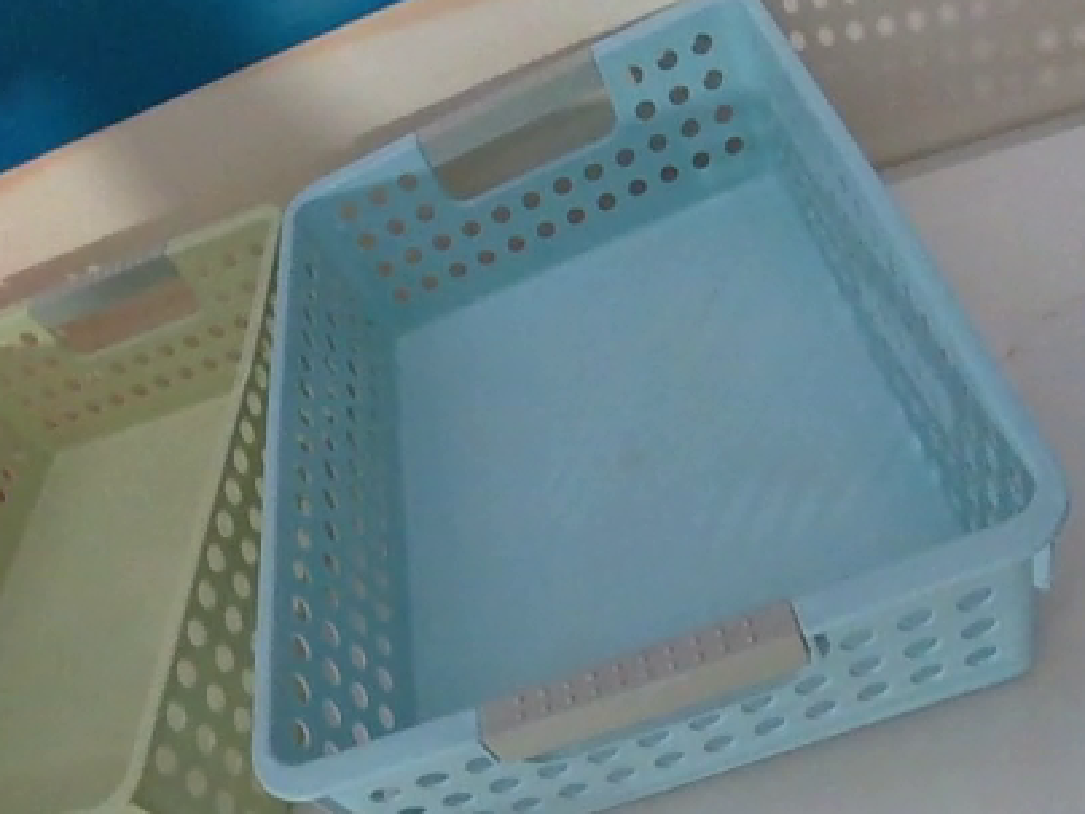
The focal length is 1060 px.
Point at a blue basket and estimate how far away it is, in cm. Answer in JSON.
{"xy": [662, 487], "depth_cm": 38.1}
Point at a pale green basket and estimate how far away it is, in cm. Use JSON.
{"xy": [4, 678], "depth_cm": 46.9}
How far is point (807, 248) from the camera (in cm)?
42.4
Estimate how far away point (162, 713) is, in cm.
30.9
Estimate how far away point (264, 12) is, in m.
0.429
